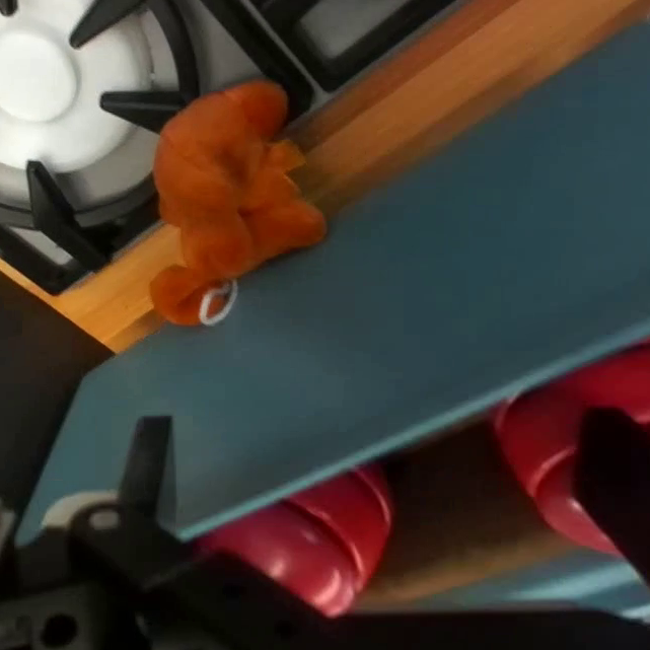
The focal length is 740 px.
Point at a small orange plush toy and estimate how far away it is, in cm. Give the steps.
Position in the image: (241, 213)
Endpoints: (189, 104), (242, 274)
Apparent size = √((242 - 189)² + (274 - 104)²) = 178 px
Actual size ≈ 5.3 cm
Depth = focal length × actual size / apparent size = 740 × 5.3 / 178 = 22.0 cm
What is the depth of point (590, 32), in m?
0.248
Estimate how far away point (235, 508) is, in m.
0.181
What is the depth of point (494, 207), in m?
0.190
